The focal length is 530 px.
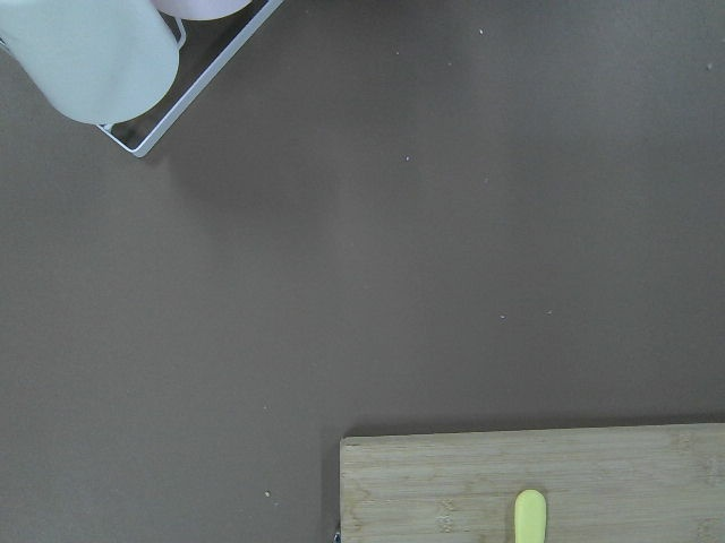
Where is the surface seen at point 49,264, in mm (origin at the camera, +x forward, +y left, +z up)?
(359, 214, 7)

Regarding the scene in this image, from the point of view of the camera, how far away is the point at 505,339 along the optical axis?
0.384 metres

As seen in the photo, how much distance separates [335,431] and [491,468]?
0.110 m

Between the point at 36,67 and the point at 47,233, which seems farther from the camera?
the point at 47,233

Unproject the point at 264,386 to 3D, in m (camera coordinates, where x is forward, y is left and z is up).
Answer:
(0.368, 0.069, -0.078)

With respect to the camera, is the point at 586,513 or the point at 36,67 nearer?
the point at 36,67

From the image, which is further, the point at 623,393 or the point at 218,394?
the point at 623,393

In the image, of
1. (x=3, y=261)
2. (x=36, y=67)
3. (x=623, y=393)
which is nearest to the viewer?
(x=36, y=67)

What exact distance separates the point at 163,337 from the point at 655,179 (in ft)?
1.239

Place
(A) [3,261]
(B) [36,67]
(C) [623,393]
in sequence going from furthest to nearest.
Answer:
(C) [623,393]
(A) [3,261]
(B) [36,67]

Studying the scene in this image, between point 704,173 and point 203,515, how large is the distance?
444 mm

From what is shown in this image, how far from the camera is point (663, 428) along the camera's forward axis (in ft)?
1.234

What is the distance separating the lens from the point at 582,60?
39.5 cm

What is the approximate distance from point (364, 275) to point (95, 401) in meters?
0.203

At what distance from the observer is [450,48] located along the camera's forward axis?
0.387 meters

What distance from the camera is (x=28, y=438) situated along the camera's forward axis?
354 mm

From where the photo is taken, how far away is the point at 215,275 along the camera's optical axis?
14.50 inches

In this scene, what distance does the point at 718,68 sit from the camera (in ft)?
1.327

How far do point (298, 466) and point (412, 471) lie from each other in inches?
3.13

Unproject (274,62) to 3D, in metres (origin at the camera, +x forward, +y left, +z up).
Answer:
(0.376, 0.063, 0.152)

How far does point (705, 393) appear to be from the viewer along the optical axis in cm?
39.5

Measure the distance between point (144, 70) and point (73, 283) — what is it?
168mm

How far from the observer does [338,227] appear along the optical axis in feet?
1.235
